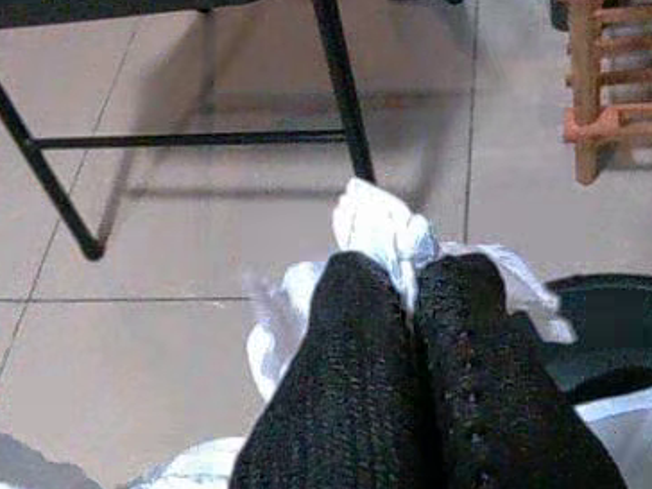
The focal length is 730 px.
Relative to the camera, the surface at x=76, y=371 sits at a depth of eight hundred fifty-two millimetres.
Along the camera's viewing axis, the surface at x=33, y=470 is ninety-five millimetres out.
Relative to the surface at x=463, y=178, the surface at x=210, y=88 is further back by two hundred six millimetres.
